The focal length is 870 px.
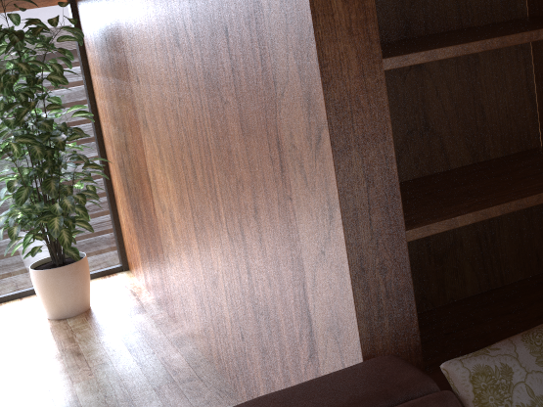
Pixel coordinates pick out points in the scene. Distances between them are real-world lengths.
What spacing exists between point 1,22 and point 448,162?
2.81 m

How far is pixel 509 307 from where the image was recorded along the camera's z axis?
7.70 ft

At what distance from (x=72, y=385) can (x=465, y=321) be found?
5.59 ft

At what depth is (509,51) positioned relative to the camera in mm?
2391

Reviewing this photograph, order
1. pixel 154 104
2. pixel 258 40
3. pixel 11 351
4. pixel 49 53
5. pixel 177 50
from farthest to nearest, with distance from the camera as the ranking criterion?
pixel 49 53
pixel 11 351
pixel 154 104
pixel 177 50
pixel 258 40

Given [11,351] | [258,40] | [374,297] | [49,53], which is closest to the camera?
[374,297]

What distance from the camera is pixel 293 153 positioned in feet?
6.57

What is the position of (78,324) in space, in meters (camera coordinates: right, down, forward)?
(-0.87, 0.55, 4.06)

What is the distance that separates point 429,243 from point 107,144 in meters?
2.51

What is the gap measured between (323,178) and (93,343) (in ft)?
7.21

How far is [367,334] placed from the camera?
189 cm

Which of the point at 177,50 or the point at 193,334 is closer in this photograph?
the point at 177,50

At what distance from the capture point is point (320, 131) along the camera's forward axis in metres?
1.82

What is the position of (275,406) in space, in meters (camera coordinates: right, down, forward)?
(0.01, 0.39, 1.68)

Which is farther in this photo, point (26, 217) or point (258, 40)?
point (26, 217)

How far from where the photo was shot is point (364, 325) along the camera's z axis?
188 cm

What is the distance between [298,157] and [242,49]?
37 cm

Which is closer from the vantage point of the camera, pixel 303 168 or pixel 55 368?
pixel 303 168

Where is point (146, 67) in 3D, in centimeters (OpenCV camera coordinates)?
(-47, -51, 325)

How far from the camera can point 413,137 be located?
91.6 inches

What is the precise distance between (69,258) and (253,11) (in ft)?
8.29

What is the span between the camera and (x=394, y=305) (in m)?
1.90

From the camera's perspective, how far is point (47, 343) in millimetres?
3879
